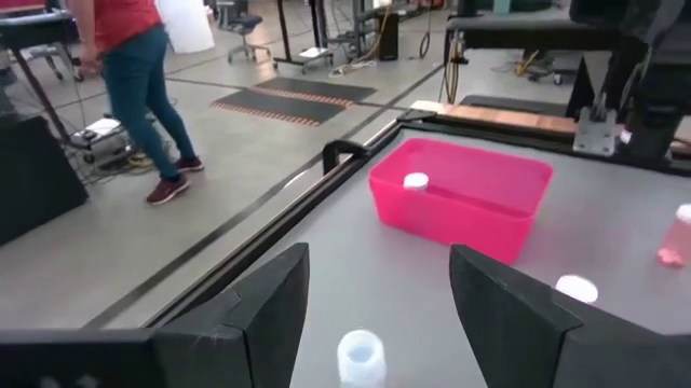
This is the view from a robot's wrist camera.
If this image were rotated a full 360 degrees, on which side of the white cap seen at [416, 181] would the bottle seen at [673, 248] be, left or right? right
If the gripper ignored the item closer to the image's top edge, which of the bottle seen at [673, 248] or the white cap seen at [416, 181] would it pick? the bottle
